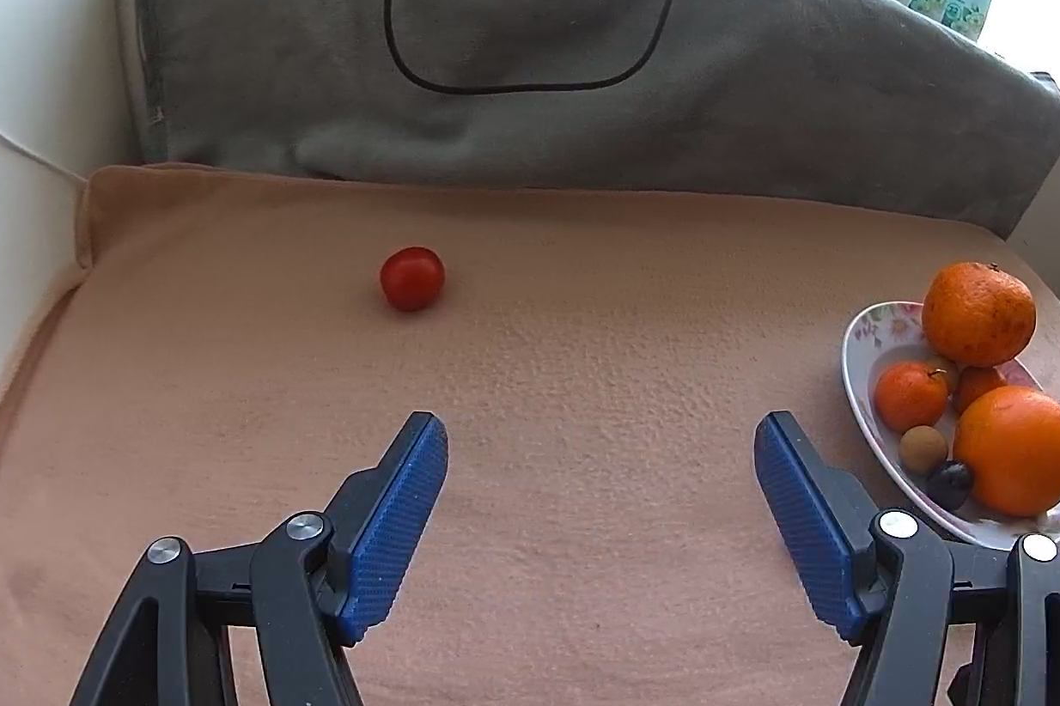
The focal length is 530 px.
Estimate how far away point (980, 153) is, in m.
0.400
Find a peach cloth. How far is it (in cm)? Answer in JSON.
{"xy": [604, 642], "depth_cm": 15.0}
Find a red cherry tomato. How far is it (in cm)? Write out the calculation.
Position in the image: (413, 273)
Edge pixels: (399, 250), (426, 306)
Size in pixels = sqrt((426 - 399)^2 + (306 - 250)^2) = 62 px
Physical size ≈ 3.1 cm
Depth = focal length * physical size / size in pixels = 530 * 3.1 / 62 = 26.5 cm
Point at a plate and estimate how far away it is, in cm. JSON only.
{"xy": [886, 335], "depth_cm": 27.9}
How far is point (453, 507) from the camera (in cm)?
18.2
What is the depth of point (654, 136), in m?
0.316
